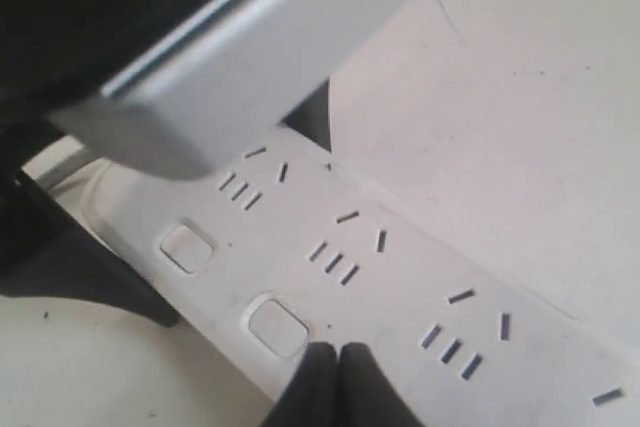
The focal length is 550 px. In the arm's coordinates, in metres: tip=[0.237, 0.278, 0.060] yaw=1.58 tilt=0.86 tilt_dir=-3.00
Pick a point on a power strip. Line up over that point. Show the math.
Power strip: pixel (419, 293)
Spot straight below the gripper: (341, 425)
Offset right in the image ~ 0.022 m
Offset up in the image ~ 0.025 m
Image right, in the arm's axes = (cos(yaw), sin(yaw)) = (cos(1.58), sin(1.58)) = (-0.009, 1.000)
Image up, in the arm's axes = (-sin(yaw), cos(yaw)) = (-1.000, -0.009)
Move = offset right * image right + offset up * image up = 0.022 * (-0.009, 1.000) + 0.025 * (-1.000, -0.009) = (-0.025, 0.022) m
Goal = tip + move = (0.237, 0.278) + (-0.025, 0.022) = (0.212, 0.300) m
Length of the move = sqrt((-0.025)**2 + 0.022**2) = 0.033 m
Lined up to begin with (within 0.02 m)? 0.033 >= 0.02, so no
